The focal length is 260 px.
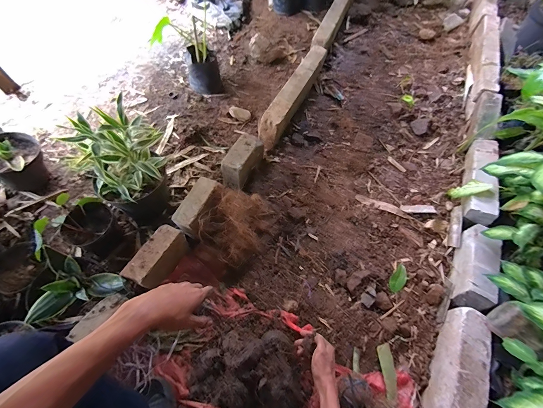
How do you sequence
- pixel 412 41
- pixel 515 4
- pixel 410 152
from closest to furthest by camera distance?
pixel 410 152
pixel 412 41
pixel 515 4

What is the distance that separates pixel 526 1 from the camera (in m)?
1.594

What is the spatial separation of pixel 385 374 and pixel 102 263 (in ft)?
2.912

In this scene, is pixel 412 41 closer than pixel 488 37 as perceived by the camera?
No

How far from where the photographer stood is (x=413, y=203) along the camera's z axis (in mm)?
991

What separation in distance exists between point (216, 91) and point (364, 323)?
1.128 metres

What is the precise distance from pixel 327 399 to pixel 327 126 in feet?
3.295

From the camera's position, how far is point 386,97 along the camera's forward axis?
128.3cm

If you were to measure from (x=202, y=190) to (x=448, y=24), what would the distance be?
1.706 meters

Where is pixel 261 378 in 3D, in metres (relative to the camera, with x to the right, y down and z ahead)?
(-0.024, 0.420, 0.638)

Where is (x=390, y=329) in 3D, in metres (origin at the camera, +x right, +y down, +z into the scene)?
(0.346, 0.364, 0.767)

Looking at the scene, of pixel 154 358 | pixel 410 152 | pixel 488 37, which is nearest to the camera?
pixel 154 358

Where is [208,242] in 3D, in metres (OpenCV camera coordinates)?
(-0.193, 0.118, 0.813)

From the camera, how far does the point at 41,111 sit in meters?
1.140

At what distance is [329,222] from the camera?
96.2 cm

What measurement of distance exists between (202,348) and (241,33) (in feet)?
5.072

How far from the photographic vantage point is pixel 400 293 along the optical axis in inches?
32.38

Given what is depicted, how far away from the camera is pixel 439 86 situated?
129.6 cm

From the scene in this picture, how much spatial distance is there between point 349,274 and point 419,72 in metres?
1.162

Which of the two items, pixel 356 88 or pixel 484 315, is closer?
pixel 484 315

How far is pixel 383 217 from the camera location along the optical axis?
0.968m

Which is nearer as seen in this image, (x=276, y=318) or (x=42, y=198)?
(x=276, y=318)

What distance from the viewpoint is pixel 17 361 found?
0.333 meters
